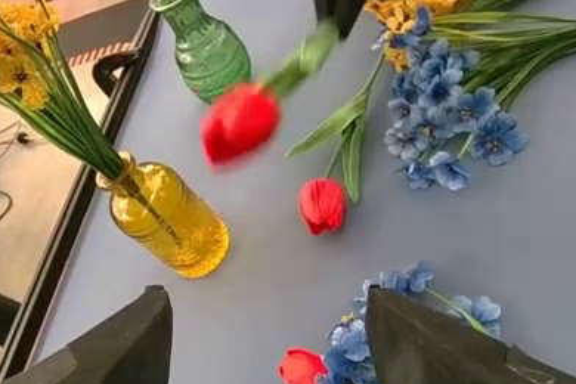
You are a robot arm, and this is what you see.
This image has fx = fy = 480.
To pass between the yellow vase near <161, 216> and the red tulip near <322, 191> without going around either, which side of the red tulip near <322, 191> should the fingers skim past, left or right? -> left
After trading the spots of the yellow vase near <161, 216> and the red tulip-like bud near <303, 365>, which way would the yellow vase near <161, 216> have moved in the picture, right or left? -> right
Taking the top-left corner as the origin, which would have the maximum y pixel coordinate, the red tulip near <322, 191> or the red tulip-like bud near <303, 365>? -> the red tulip-like bud
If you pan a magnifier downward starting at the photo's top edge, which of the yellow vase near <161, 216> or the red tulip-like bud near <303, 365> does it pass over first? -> the yellow vase
